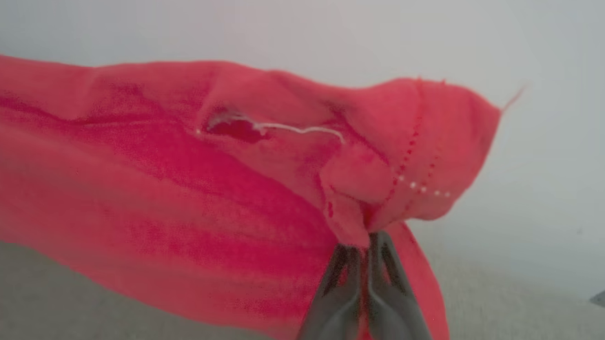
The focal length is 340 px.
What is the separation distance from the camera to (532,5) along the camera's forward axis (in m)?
0.243

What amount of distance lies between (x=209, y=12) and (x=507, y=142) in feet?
1.077

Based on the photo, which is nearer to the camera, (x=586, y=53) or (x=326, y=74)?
(x=586, y=53)

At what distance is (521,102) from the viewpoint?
30.0 centimetres

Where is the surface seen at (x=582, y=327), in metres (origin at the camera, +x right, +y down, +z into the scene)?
(0.221, 0.126, 0.235)

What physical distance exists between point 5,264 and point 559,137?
46.1 cm

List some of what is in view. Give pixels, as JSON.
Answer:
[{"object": "garment", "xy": [190, 195]}]

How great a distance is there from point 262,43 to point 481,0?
206 millimetres

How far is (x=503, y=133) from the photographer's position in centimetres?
32.9

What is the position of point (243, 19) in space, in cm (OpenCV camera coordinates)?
(-5.5, -14.4, 34.5)

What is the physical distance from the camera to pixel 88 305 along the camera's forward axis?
0.223 meters

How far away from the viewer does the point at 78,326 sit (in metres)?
0.214

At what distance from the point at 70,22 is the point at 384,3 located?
1.169 ft

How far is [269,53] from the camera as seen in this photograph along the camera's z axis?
36.2 centimetres

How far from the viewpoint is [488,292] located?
0.818ft

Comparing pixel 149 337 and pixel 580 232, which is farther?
pixel 580 232

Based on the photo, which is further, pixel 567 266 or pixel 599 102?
pixel 567 266

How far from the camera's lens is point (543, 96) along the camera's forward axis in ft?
0.944
